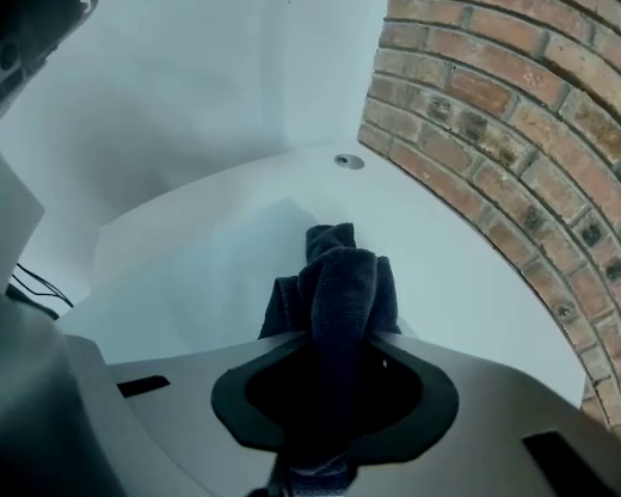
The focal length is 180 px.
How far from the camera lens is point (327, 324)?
0.294 feet

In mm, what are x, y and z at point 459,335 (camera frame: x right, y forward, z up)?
(181, 168, -111)

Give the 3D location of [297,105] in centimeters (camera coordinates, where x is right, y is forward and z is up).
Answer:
(-3.3, 31.3, 29.4)

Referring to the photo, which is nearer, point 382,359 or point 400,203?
point 382,359

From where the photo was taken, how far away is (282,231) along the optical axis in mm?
253

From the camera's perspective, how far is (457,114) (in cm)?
19.8

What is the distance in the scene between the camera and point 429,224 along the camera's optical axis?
0.879 feet

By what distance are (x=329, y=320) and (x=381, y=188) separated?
0.988 feet

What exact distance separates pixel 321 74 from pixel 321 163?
7.44 inches

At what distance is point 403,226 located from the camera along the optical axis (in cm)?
26.3

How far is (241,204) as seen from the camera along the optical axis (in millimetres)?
282

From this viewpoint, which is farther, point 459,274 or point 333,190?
point 333,190

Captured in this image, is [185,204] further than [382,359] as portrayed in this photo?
Yes

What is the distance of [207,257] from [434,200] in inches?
16.12

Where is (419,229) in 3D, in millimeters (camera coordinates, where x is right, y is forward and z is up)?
(178, 260, 30)

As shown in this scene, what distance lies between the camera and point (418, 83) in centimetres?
22.4

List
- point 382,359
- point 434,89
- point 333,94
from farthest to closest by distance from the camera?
point 333,94
point 434,89
point 382,359

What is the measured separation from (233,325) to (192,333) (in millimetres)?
49

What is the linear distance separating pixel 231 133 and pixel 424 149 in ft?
1.267

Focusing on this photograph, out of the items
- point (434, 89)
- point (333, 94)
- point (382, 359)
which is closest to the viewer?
point (382, 359)

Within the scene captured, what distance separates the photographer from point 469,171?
0.229 m

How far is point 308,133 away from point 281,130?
0.068 metres

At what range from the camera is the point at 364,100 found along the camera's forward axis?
34.9 cm
